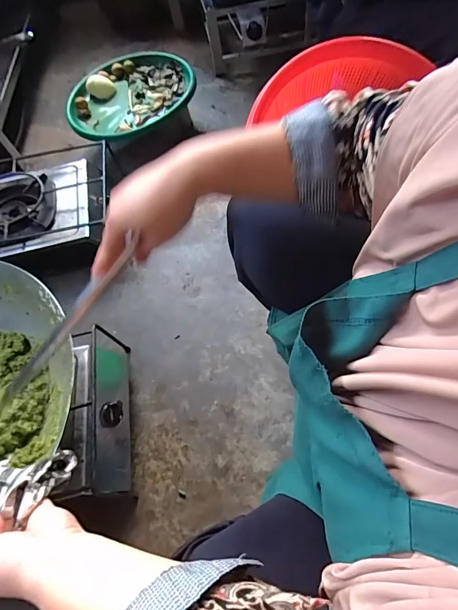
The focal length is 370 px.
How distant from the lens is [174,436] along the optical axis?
2.546 ft

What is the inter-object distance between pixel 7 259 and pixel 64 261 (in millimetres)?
118

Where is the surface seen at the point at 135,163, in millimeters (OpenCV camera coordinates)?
(-264, -407, 1100)

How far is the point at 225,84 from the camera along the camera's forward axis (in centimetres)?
130.7

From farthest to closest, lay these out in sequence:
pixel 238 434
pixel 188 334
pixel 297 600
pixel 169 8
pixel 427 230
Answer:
pixel 169 8 → pixel 188 334 → pixel 238 434 → pixel 297 600 → pixel 427 230

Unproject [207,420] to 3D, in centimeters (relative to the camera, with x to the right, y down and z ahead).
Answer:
(-4.1, 23.9, 78.2)

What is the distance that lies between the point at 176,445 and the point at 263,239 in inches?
18.19

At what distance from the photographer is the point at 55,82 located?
4.758ft

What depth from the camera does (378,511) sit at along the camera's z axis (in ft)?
0.679

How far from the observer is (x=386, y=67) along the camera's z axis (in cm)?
74.6

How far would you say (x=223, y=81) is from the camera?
1.317 meters

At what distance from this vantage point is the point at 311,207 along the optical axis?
39.6 cm

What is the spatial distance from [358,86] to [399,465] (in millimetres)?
838

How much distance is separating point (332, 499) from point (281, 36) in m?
1.399

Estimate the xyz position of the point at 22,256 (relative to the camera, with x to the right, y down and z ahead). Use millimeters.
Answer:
(-477, -115, 924)

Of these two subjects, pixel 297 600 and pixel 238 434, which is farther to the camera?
pixel 238 434

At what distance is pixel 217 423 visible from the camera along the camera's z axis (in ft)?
2.542

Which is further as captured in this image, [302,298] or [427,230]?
[302,298]

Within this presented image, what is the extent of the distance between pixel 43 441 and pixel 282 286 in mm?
446

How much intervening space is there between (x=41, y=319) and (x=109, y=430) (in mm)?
241

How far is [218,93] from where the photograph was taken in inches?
51.35

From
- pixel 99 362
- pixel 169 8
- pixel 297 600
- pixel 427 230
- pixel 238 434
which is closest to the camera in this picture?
pixel 427 230

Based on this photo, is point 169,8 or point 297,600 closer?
point 297,600
